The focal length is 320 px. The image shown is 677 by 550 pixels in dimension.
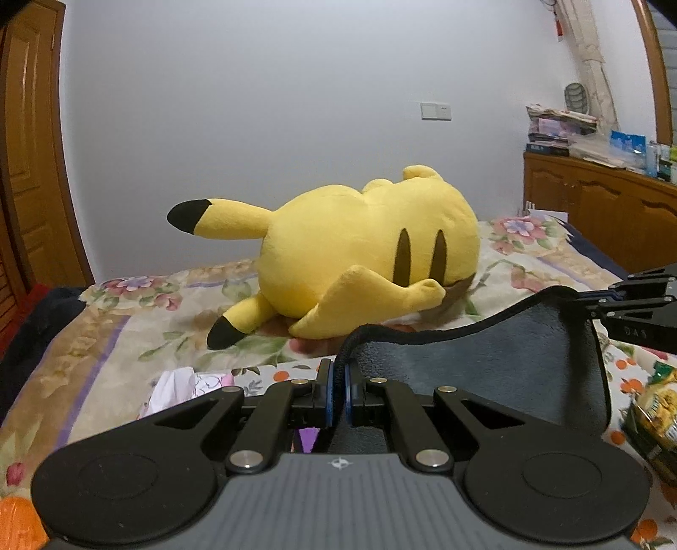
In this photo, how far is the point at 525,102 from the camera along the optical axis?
4.551ft

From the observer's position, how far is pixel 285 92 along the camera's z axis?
123.4 centimetres

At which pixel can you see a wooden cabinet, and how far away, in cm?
[605,211], 104.0 cm

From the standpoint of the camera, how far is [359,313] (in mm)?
423

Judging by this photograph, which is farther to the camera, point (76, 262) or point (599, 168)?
point (76, 262)

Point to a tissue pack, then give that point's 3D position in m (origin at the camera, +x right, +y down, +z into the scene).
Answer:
[185, 387], at (-0.152, 0.093, 0.272)

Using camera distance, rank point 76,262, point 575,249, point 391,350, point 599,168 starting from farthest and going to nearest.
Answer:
point 76,262, point 599,168, point 575,249, point 391,350

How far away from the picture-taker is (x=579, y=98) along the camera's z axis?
124.7cm

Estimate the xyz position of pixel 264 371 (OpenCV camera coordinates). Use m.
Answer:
(-0.103, 0.105, 0.404)

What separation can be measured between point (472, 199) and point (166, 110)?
167.7 cm

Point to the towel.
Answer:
[499, 360]

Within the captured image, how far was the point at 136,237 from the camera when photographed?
1.381m

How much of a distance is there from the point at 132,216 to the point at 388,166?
133.9 cm

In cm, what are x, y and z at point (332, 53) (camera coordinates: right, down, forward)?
(-4.2, -114.1, 117.9)

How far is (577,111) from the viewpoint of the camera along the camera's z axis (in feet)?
4.292

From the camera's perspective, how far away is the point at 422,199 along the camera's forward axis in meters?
0.487

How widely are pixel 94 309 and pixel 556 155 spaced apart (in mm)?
2030

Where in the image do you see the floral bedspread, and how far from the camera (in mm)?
(126, 334), 507 mm

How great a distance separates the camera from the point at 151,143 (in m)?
1.201

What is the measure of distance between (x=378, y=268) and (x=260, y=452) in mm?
425

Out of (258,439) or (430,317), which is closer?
(258,439)

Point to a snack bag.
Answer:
(653, 406)

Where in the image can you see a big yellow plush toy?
(363, 258)
